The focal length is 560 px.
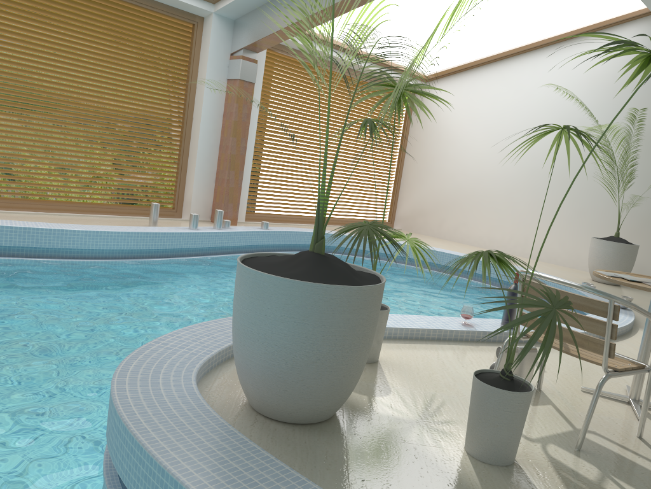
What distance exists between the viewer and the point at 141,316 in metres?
4.40

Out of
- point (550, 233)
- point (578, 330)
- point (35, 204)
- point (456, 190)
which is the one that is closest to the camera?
point (578, 330)

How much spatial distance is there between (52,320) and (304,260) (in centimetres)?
250

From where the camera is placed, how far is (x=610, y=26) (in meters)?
9.38

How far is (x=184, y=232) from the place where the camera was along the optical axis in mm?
6864

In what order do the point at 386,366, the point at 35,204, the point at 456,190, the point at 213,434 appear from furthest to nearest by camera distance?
the point at 456,190 > the point at 35,204 > the point at 386,366 > the point at 213,434

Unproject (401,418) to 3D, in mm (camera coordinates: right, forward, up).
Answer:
(352, 2612, -806)

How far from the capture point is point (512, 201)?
418 inches

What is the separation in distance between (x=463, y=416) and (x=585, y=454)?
55 cm

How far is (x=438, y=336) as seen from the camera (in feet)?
13.2

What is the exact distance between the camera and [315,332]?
2.21 m

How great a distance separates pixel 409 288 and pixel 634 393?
3.98 metres

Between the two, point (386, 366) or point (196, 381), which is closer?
point (196, 381)

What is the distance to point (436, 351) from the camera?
147 inches

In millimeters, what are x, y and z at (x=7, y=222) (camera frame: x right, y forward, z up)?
(-3223, 5711, 222)

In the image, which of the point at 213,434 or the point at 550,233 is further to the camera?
the point at 550,233

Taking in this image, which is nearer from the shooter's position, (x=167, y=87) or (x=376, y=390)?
(x=376, y=390)

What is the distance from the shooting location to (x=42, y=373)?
3129 mm

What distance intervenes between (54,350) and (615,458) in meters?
3.13

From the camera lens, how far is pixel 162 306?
476 cm

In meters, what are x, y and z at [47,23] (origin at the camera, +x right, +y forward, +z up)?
(-3.50, 7.10, 2.77)

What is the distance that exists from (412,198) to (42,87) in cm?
749

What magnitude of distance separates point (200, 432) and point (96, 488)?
52cm
